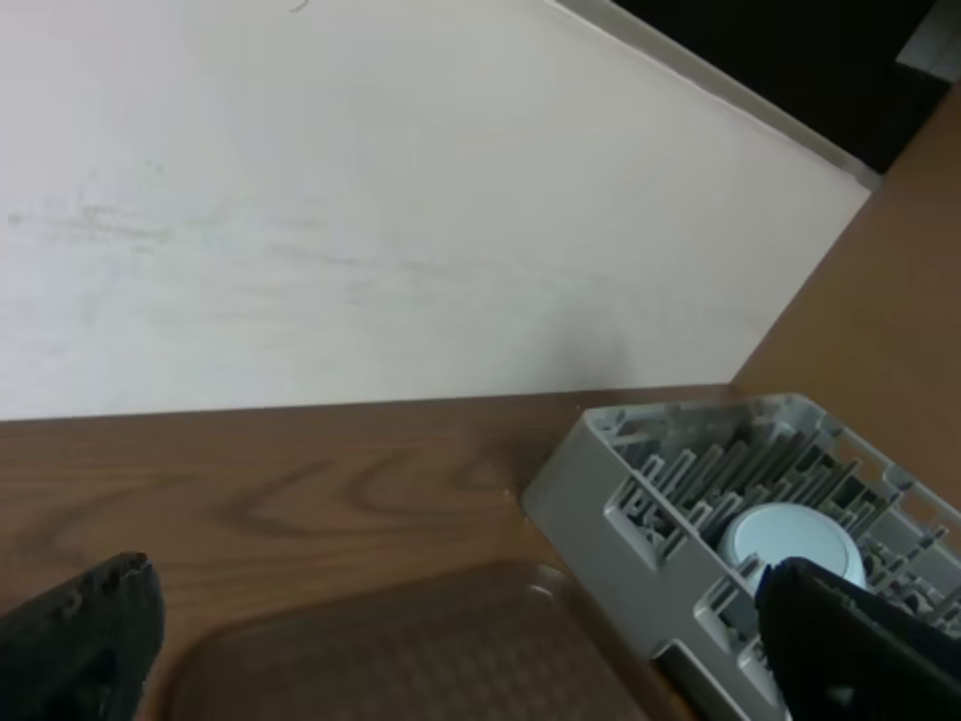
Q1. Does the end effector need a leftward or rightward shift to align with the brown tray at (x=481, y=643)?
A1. With respect to the fingers, the brown tray at (x=481, y=643) is located on the right.

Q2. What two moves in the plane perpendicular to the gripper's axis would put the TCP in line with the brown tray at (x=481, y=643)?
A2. To center the brown tray at (x=481, y=643) on the tool axis, the gripper moves 13 millimeters to the right and 285 millimeters down.

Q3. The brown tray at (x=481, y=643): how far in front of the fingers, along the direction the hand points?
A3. The brown tray at (x=481, y=643) lies ahead of the gripper tips, along the gripper axis, by 232 millimeters.

